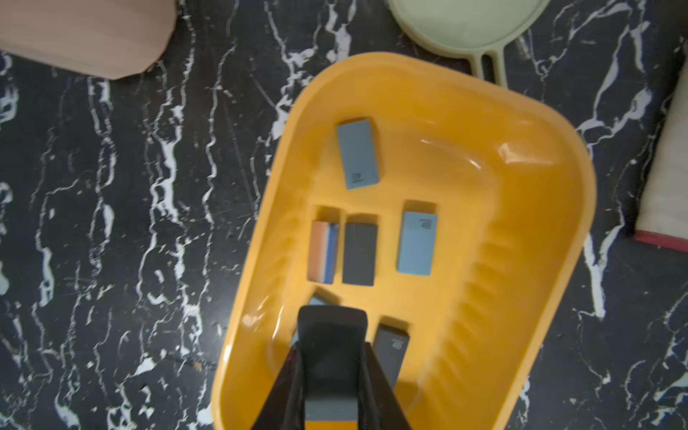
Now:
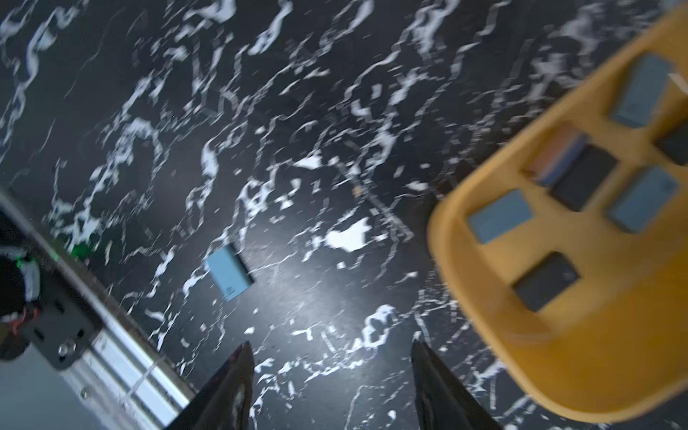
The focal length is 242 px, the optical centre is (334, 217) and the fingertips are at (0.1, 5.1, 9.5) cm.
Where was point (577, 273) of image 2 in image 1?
[405, 332]
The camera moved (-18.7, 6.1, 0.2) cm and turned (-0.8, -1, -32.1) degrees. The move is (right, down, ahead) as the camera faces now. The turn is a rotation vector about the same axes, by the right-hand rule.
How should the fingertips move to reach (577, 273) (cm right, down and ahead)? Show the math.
Match in image 1: (405, 332)
Lens distortion: small
Without the rotation = (405, 332) rotated by (0.8, 1, 32.1) degrees = (338, 349)
Disparity in x = 338 - 577 = -239 px
Pixels from centre = 338 - 334 = 4 px
Depth = (focal length * move right - pixels from centre * move ahead) / disparity = (242 * (-18.7) - 4 * 0.2) / (-239) = (-4525.4 - 0.8) / (-239) = -4526.2 / (-239) = 18.9 cm
Right of the camera ≈ 19.2 cm
Down from the camera ≈ 4.1 cm
From the fingertips = (right, down, depth) - fingertips = (19.2, 4.1, 18.9) - (0.1, 5.1, 9.5) = (19.1, -1.0, 9.4) cm
If I closed now, would that point be between the fingertips? no
